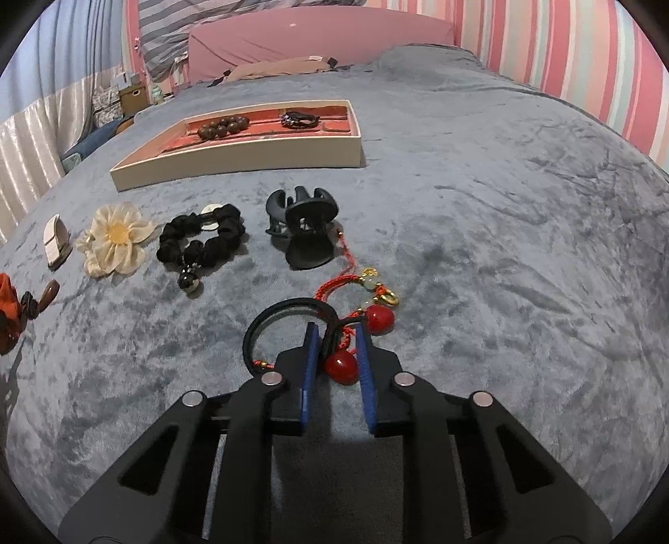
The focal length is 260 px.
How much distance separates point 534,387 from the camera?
0.328 ft

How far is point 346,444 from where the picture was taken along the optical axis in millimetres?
92

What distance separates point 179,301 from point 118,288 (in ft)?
0.203

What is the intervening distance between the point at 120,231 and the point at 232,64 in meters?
1.940

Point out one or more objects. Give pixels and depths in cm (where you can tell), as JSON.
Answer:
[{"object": "brown bead bracelet", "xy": [223, 125]}, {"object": "cream jewelry tray", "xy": [250, 157], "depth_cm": 24.3}, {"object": "black scrunchie", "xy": [205, 238]}, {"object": "cream flower scrunchie", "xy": [114, 238], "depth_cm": 14.6}, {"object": "dark bracelet", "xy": [299, 118]}]

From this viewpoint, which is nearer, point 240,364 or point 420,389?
point 420,389

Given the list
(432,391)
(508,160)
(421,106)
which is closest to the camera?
(432,391)

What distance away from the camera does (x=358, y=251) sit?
17.2 cm

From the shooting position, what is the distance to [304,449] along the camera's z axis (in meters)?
0.090

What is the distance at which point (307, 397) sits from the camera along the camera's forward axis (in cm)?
7.1

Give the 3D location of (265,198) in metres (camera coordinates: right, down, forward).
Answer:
(-0.059, -0.058, 0.213)

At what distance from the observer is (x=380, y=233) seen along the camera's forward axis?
0.183 metres

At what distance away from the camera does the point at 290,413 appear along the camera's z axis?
64 mm

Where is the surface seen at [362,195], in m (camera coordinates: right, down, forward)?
(0.024, -0.061, 0.216)

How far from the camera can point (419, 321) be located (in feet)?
0.452

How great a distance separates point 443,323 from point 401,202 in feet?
0.370

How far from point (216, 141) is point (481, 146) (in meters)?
0.404
